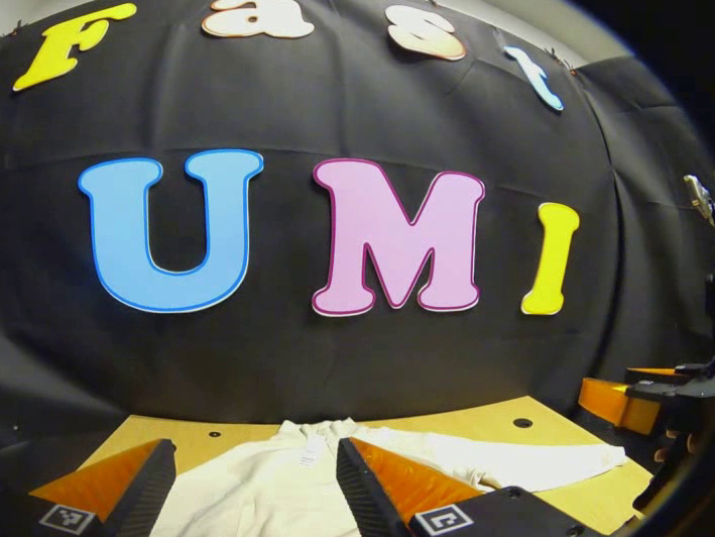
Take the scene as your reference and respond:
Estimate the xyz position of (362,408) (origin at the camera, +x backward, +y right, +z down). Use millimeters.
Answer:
(-652, 28, 342)

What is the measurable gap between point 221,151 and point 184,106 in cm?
13.2

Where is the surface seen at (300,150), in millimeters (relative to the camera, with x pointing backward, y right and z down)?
(-519, -85, -231)

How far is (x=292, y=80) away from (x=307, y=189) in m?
0.244

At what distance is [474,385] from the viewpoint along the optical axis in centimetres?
70.5

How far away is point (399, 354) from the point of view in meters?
0.637

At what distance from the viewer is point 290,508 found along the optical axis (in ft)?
1.215

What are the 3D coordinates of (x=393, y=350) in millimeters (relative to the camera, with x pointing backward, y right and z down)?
(-632, 79, 182)

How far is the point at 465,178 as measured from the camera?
59.1 centimetres

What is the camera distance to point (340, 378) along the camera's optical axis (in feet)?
2.040

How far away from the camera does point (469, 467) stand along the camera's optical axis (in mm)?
466

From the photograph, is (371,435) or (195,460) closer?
(195,460)

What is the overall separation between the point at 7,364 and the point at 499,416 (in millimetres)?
1192

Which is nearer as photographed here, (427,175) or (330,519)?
(330,519)

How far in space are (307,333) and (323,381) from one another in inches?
5.03

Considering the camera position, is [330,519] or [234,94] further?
[234,94]

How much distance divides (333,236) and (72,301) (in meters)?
0.530

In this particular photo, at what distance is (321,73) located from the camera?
50.5cm

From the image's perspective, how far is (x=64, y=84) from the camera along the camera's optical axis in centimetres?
35.9

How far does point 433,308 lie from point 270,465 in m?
0.458

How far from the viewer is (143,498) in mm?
67
